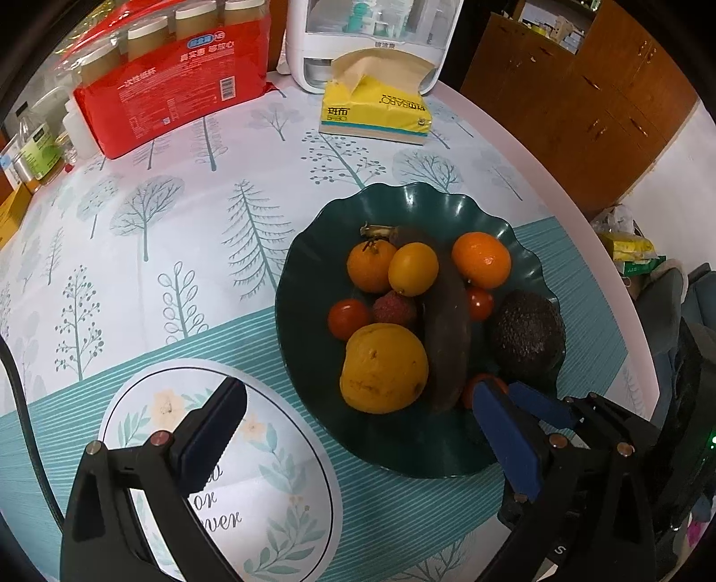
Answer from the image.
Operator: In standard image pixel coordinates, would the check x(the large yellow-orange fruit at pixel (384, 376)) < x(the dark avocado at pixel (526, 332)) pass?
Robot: Yes
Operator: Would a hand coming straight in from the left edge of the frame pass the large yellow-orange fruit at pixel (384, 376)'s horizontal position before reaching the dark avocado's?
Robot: Yes
